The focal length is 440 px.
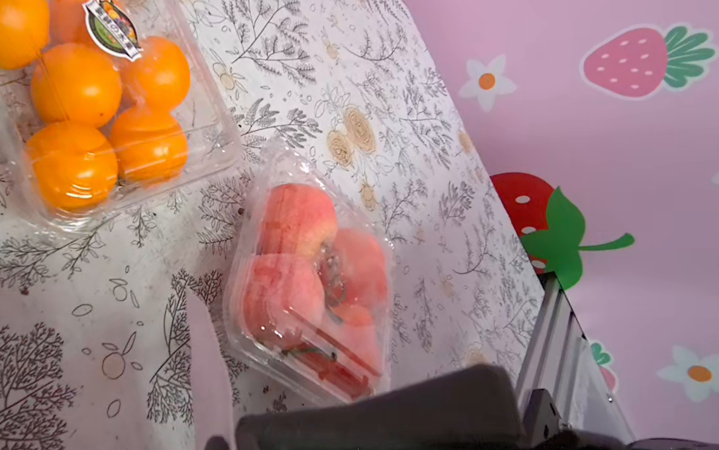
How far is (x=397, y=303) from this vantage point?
324mm

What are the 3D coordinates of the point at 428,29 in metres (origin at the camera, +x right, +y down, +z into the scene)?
(0.079, -0.232, 0.595)

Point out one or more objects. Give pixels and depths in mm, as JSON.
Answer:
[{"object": "small orange box", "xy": [76, 82], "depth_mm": 135}, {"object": "sticker", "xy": [112, 26], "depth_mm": 149}]

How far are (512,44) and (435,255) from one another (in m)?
0.299

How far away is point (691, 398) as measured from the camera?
0.603 metres

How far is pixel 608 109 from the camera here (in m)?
0.551

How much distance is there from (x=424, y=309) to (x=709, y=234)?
35.4 cm

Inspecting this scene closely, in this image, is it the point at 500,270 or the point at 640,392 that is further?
the point at 640,392

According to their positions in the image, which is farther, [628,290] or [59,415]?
[628,290]

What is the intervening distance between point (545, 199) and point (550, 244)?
0.053m

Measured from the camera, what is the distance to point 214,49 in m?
0.246

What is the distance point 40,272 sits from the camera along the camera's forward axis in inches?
5.20

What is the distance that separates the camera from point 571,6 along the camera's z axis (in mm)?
538

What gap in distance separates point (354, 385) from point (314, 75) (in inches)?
8.42

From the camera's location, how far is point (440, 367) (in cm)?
34.5

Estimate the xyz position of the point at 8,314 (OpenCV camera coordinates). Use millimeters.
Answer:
(-112, 28, 121)

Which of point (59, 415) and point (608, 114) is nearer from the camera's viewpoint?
point (59, 415)

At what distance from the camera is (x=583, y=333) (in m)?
0.633
